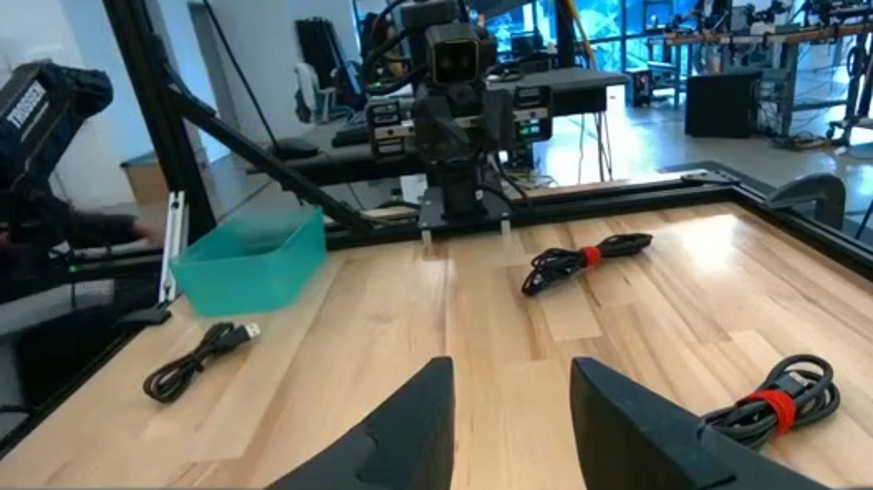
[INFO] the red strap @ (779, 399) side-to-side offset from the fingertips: Right by 7 inches.
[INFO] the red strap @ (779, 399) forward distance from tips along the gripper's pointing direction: 7 inches.
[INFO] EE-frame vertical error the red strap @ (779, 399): Down by 5 inches.
